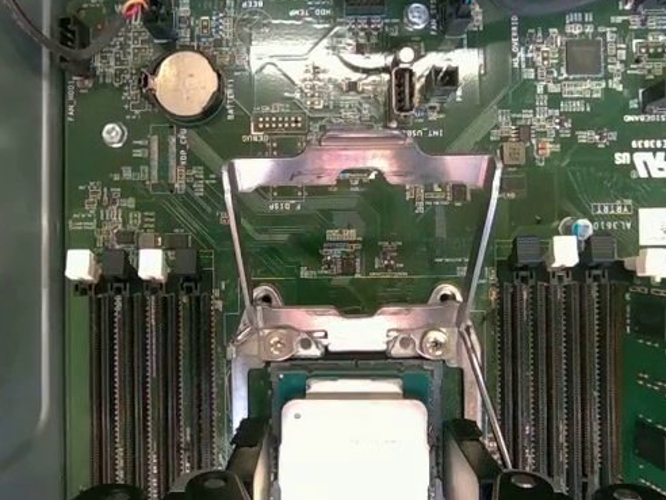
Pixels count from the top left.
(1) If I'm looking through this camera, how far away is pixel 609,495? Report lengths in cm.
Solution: About 10.6 cm.
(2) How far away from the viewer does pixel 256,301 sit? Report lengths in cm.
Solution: Estimated at 16.5 cm.
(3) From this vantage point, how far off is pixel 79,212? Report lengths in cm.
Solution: That's 16.5 cm.
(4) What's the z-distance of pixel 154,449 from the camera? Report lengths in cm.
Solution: It's roughly 16.5 cm from the lens.
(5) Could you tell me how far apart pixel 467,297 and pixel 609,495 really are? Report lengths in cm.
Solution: Somewhere around 6.9 cm.
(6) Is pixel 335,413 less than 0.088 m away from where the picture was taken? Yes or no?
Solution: No
